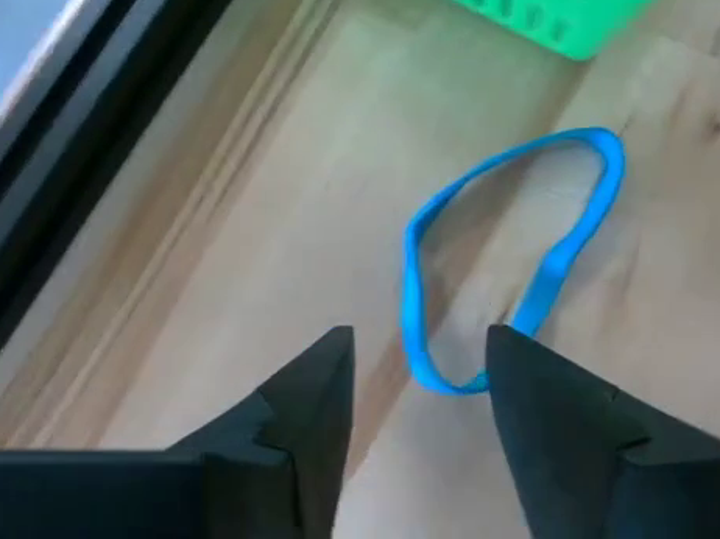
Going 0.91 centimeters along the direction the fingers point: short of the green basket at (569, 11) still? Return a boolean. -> True
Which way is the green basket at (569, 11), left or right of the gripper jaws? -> Right
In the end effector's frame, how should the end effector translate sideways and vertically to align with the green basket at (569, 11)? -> Right 3.0 centimeters, up 6.9 centimeters
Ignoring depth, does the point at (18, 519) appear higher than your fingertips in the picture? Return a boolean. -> False
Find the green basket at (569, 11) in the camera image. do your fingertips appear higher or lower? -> Lower
